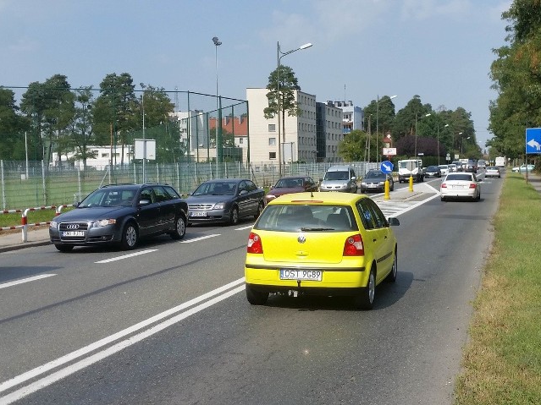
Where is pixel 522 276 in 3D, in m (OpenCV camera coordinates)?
(3.81, 1.13, 10.52)

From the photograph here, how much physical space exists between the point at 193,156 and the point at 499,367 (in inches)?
1324

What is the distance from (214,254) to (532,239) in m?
7.36

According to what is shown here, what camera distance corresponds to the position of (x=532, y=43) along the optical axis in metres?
17.0

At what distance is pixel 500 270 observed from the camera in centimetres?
1139

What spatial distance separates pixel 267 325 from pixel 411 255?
7.05 m

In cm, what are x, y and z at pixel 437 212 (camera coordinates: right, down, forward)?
(661, 40, 2771)

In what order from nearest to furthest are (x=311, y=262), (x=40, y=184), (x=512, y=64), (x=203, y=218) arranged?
1. (x=311, y=262)
2. (x=203, y=218)
3. (x=40, y=184)
4. (x=512, y=64)

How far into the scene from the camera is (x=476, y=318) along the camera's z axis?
7911mm

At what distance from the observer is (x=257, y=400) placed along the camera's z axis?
17.4ft

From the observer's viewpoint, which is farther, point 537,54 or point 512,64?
point 512,64

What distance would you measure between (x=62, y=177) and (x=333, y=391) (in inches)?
960

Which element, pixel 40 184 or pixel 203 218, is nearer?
pixel 203 218

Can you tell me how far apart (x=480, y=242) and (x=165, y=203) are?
790cm

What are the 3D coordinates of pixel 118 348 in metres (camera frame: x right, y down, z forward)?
(-1.49, 1.43, 6.93)

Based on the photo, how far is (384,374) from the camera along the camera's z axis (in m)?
5.98

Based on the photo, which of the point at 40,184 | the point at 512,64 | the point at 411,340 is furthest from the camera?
the point at 512,64

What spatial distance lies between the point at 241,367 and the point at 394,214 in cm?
2155

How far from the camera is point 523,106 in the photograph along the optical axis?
36.9 meters

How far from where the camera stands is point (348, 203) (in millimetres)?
9013

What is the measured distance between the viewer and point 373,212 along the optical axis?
10023 millimetres

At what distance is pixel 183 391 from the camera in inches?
218

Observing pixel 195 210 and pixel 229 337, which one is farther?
pixel 195 210
